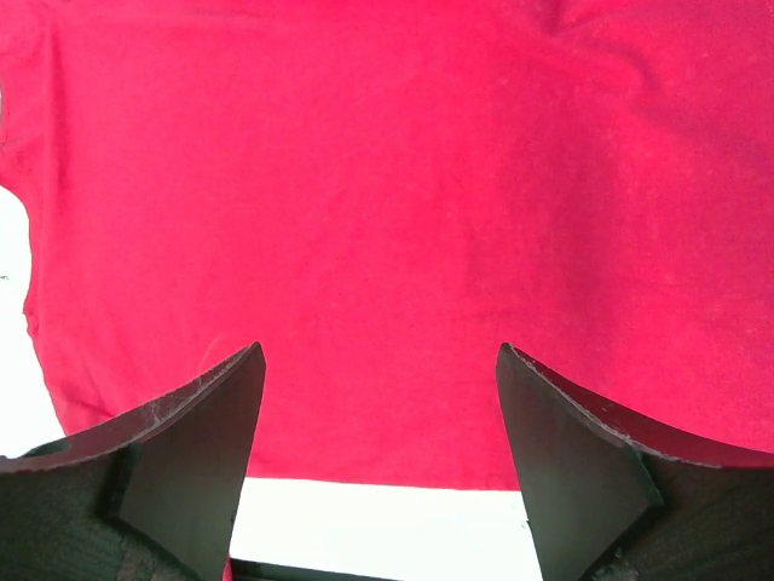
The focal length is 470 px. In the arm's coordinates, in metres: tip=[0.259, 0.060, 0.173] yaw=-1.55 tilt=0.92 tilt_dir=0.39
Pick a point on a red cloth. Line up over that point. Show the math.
Red cloth: pixel (377, 190)
Where the gripper would land: (490, 319)
Offset right in the picture ≈ -0.074 m
Offset up in the picture ≈ 0.085 m
Picture right, in the arm's axes = (cos(yaw), sin(yaw)) = (cos(-1.55), sin(-1.55)) = (0.021, -1.000)
Picture up, in the arm's axes = (-sin(yaw), cos(yaw)) = (1.000, 0.021)
Move = offset right · picture right + offset up · picture up = -0.074 · (0.021, -1.000) + 0.085 · (1.000, 0.021) = (0.083, 0.076) m
Goal = tip + move = (0.259, 0.060) + (0.083, 0.076) = (0.342, 0.136) m
Distance to move = √(0.083² + 0.076²) = 0.113 m
Lined up to begin with (within 0.02 m)? 0.113 ≥ 0.02, so no
